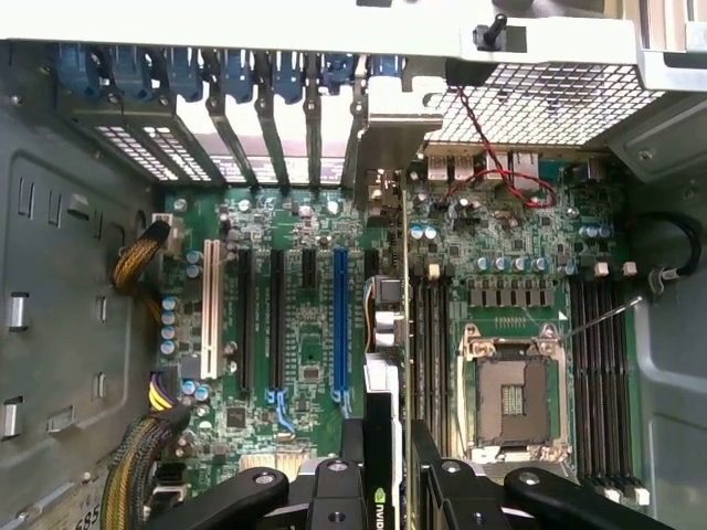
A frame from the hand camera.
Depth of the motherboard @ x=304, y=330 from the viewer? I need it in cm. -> roughly 28.5 cm
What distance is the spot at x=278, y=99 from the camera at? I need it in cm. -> roughly 18.4 cm
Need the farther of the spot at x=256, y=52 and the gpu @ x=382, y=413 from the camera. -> the spot at x=256, y=52
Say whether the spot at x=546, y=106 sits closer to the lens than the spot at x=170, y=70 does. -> no
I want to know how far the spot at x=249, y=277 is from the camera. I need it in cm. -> roughly 27.9 cm
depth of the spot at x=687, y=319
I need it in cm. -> roughly 26.3 cm
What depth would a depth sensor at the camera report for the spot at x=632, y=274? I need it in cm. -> roughly 28.9 cm
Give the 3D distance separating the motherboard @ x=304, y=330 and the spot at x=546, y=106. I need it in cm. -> roughly 19.0 cm
